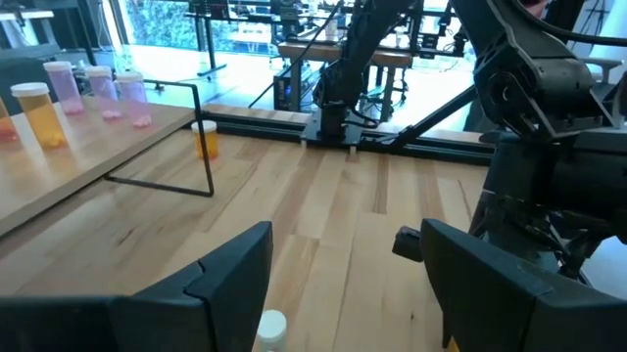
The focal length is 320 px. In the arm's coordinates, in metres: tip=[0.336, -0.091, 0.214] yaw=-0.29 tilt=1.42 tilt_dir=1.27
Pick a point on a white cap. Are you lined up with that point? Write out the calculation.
White cap: at (26, 89)
Spot straight below the gripper: below the image
Offset right in the image ≈ -0.278 m
Offset up in the image ≈ 0.207 m
Image right, in the arm's axes = (cos(yaw), sin(yaw)) = (cos(-0.29), sin(-0.29)) = (0.958, -0.286)
Image up, in the arm's axes = (-sin(yaw), cos(yaw)) = (0.286, 0.958)
Move = offset right × image right + offset up × image up = -0.278 × (0.958, -0.286) + 0.207 × (0.286, 0.958) = (-0.207, 0.278) m
New position = tip + move = (0.336, -0.091) + (-0.207, 0.278) = (0.129, 0.187) m
Length of the move = √((-0.207)² + 0.278²) = 0.347 m
Lined up (within 0.02 m)? 0.347 ≥ 0.02, so no
